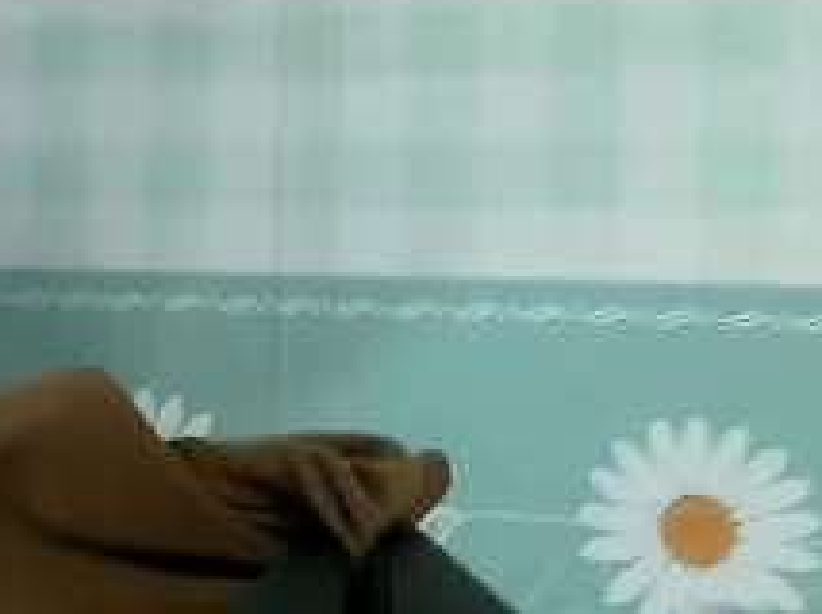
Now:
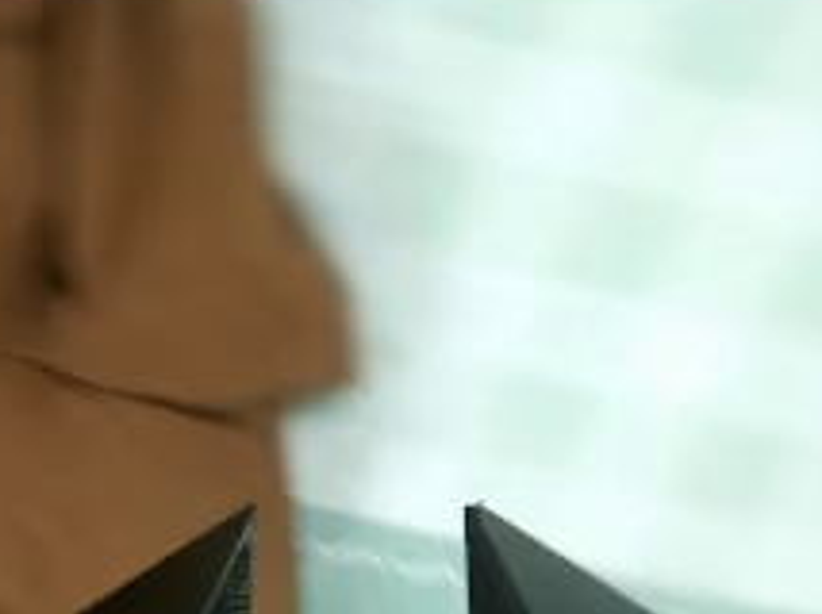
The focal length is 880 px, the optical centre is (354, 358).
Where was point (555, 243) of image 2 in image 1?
[537, 34]
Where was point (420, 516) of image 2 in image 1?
[490, 265]
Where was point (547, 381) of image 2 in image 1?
[557, 134]
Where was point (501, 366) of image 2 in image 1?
[522, 131]
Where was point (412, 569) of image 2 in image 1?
[494, 313]
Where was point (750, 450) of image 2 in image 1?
[717, 146]
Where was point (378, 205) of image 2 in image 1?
[414, 41]
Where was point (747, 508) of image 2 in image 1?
[729, 192]
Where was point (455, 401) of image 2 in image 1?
[496, 166]
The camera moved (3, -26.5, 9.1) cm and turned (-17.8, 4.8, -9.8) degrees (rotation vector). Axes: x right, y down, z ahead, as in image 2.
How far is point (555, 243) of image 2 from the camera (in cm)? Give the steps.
Match in image 1: (537, 34)
Lens distortion: small
Corrected for the turn = (537, 34) rotated by (17.8, -4.8, 9.8) degrees = (573, -279)
Shift in y = -279 - 243 = -522 px
Pixels from centre = -279 - 358 = -637 px
Depth = (focal length * move down - pixels from centre * move ahead) / shift = (880 * (-26.5) - (-637) * 9.1) / (-522) = (-23320 - (-5796.7)) / (-522) = -17523.3 / (-522) = 33.6 cm
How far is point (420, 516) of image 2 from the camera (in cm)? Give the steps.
Match in image 1: (490, 265)
Lens distortion: small
Corrected for the turn = (490, 265) rotated by (17.8, -4.8, 9.8) degrees = (462, -6)
Shift in y = -6 - 516 = -522 px
Pixels from centre = -6 - 358 = -364 px
Depth = (focal length * move down - pixels from centre * move ahead) / shift = (880 * (-26.5) - (-364) * 9.1) / (-522) = (-23320 - (-3312.4)) / (-522) = -20007.6 / (-522) = 38.3 cm
